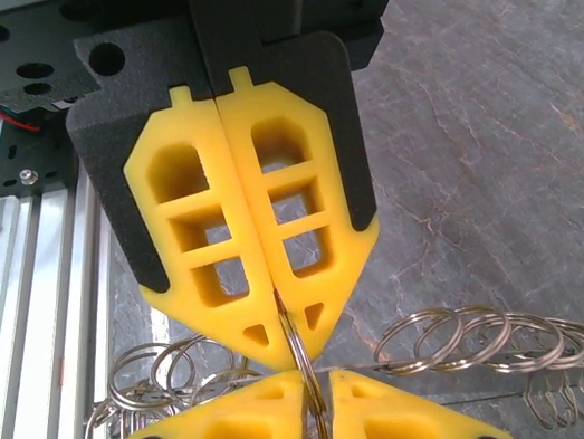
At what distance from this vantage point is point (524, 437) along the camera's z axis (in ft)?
0.82

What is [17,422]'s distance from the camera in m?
0.29

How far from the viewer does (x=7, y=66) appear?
0.09 metres

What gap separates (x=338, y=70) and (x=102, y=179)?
5.0 centimetres

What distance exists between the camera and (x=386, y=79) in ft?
1.34

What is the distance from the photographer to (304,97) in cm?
8.7

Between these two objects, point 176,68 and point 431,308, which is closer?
point 176,68

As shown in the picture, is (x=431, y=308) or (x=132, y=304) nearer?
(x=431, y=308)

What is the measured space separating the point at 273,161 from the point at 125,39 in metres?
0.04

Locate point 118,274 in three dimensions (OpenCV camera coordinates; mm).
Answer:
(-131, 42, 338)

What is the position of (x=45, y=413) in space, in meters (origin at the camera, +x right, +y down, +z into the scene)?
(-0.162, 0.128, 0.293)

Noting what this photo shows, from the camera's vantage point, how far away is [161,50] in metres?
0.08

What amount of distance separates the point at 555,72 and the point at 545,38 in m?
0.05

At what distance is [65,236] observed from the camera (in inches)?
14.23

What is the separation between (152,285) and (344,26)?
0.287ft

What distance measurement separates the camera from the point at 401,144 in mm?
368

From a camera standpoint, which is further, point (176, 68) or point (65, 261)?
point (65, 261)

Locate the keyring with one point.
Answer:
(302, 353)
